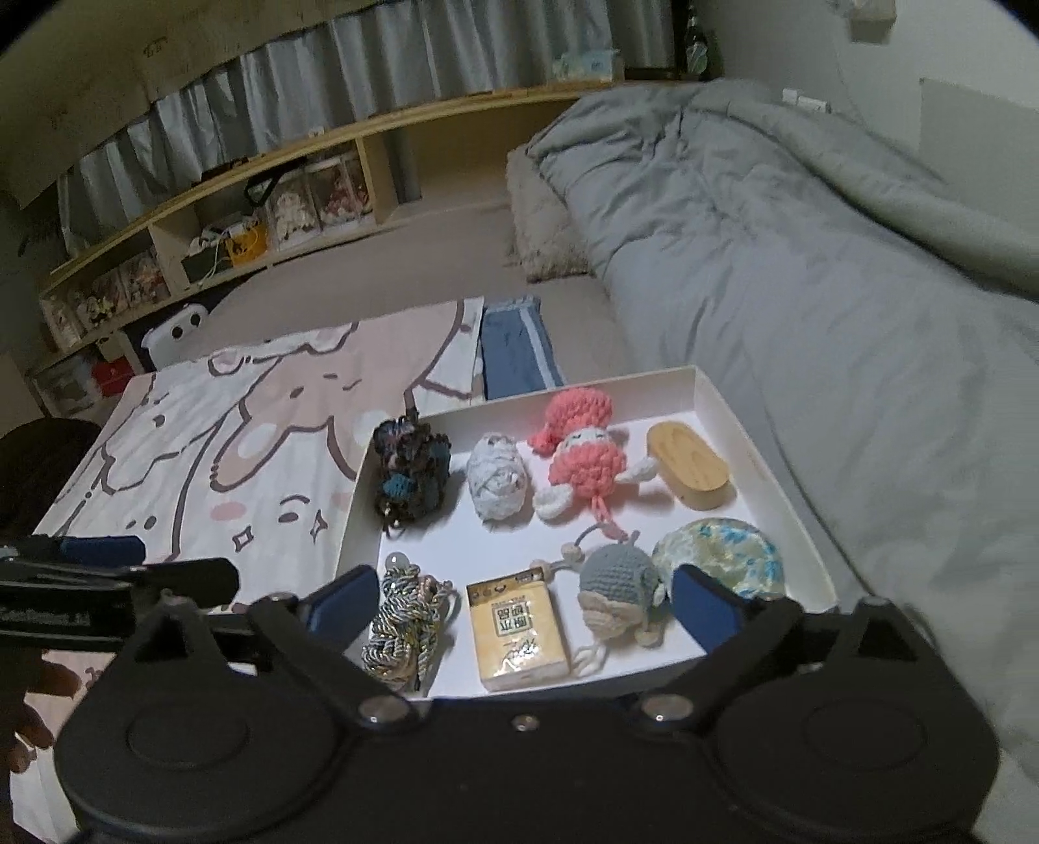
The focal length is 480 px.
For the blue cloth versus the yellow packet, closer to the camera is the yellow packet.
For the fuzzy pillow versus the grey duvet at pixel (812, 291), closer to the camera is the grey duvet.
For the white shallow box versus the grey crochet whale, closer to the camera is the grey crochet whale.
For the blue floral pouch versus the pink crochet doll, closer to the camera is the blue floral pouch.
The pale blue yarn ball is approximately 4.8 centimetres in width.
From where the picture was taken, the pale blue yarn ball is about 36.6 centimetres away.
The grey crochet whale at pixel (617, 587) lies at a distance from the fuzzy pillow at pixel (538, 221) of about 71.2 centimetres.
